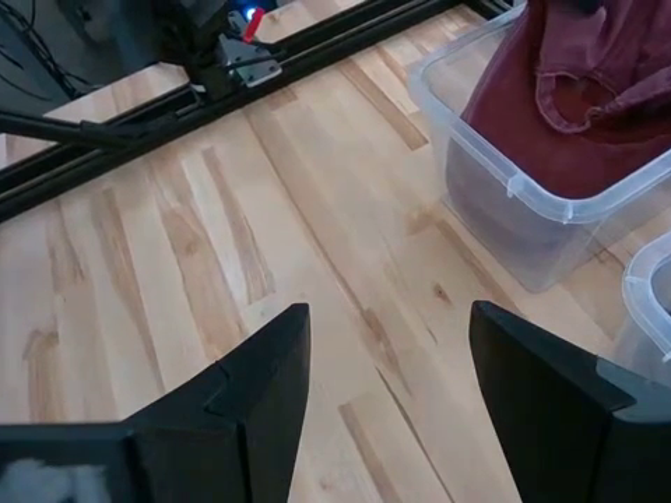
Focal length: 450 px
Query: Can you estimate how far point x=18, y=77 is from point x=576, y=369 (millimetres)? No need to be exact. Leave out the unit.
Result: 1914
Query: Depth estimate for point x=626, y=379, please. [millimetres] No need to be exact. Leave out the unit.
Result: 66
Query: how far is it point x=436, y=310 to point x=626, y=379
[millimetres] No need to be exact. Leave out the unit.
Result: 341
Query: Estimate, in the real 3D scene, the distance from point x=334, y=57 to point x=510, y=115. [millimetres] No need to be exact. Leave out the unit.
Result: 335
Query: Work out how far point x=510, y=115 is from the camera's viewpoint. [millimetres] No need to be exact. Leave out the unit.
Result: 354
